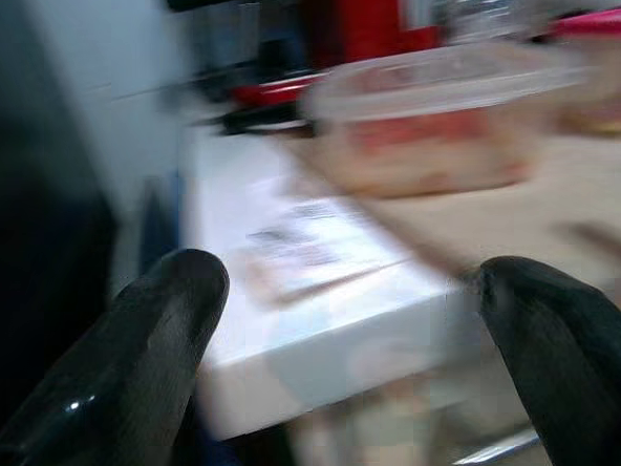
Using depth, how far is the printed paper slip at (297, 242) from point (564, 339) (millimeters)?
~124 millimetres

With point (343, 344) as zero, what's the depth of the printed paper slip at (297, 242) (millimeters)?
~40 millimetres

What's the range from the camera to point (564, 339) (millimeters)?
~69 millimetres

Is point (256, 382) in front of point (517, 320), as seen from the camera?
no

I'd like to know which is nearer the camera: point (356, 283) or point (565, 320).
point (565, 320)

